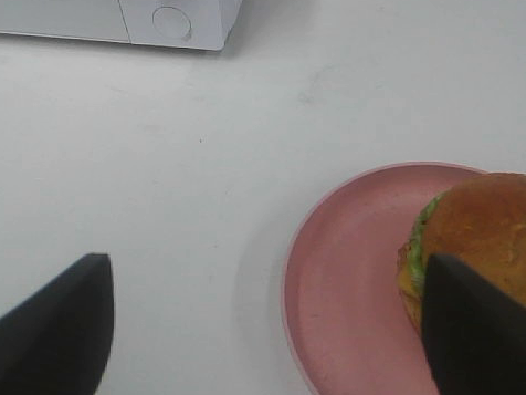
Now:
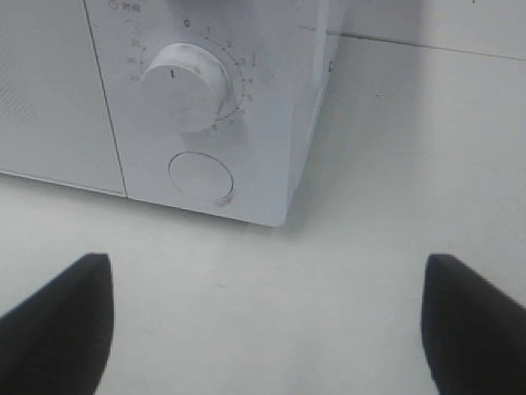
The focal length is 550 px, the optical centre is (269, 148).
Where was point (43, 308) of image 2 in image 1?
on the gripper
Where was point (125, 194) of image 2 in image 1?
[129, 41]
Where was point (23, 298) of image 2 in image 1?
[81, 99]
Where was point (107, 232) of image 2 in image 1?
[121, 65]
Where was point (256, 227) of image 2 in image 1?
[210, 55]
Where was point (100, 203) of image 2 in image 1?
[114, 51]
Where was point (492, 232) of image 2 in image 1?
[351, 46]
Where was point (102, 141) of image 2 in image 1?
[112, 6]
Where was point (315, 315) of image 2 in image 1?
[244, 93]
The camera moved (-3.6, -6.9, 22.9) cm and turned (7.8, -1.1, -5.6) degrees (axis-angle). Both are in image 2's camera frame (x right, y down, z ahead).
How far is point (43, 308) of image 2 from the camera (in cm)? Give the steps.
Match in image 1: it moves with the camera, so can't triangulate
Depth by eye ≈ 9.1 cm
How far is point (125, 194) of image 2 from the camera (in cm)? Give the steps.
Match in image 1: (129, 41)
Lens distortion: small
With the camera's turn undone = (129, 41) rotated by (-7.8, 1.1, 5.6) degrees = (150, 105)
Disparity in y = 105 - 194 = -89 px
Pixels from centre = 105 - 148 = -43 px
Depth = (focal length · move down - pixels from centre · move ahead) / disparity = (550 · (-6.9) - (-43) · 22.9) / (-89) = (-3795 - (-984.7)) / (-89) = -2810.3 / (-89) = 31.6 cm
